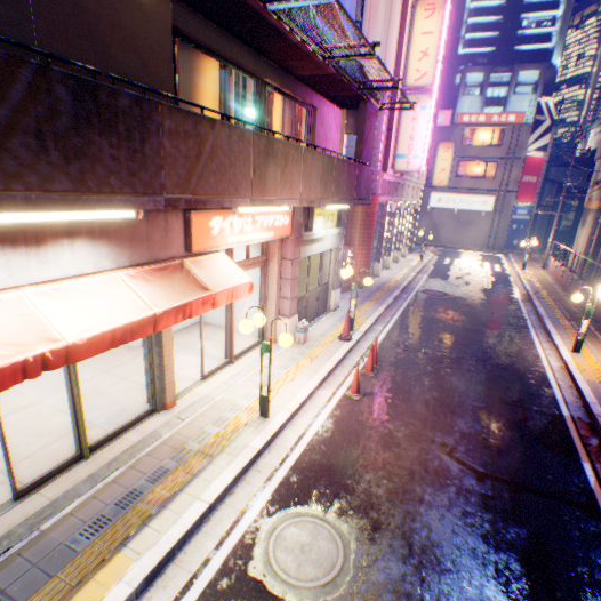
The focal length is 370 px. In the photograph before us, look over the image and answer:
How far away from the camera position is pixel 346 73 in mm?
8913

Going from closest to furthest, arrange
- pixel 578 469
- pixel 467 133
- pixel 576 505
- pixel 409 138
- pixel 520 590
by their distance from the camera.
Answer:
pixel 520 590 → pixel 576 505 → pixel 578 469 → pixel 409 138 → pixel 467 133

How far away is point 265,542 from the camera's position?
507 cm

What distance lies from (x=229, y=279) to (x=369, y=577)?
5291 mm

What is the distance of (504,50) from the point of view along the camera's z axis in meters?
55.8

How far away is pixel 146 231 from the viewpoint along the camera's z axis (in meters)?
5.88

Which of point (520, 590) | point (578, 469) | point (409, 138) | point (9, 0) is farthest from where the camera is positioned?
point (409, 138)

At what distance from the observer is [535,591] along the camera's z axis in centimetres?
458

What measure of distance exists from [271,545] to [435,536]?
8.01 feet

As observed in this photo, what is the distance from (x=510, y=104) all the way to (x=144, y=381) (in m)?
68.3

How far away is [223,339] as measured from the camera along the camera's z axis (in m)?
11.3

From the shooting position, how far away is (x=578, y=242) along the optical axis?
1021 inches

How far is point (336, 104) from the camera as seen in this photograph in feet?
40.2

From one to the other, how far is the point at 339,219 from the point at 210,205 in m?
8.78

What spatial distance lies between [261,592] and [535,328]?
14705 millimetres

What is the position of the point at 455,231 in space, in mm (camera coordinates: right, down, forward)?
(16464, -7272, 38759)

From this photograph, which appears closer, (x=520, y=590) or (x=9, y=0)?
(x=9, y=0)

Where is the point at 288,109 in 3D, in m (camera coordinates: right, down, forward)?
(-0.34, -5.58, 10.89)

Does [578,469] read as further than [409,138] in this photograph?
No

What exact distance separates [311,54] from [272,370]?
7.32 m

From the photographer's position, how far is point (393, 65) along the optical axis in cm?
1606

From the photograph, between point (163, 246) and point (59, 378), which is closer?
point (163, 246)

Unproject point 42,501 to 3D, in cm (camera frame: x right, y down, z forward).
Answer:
(-375, 293, 530)
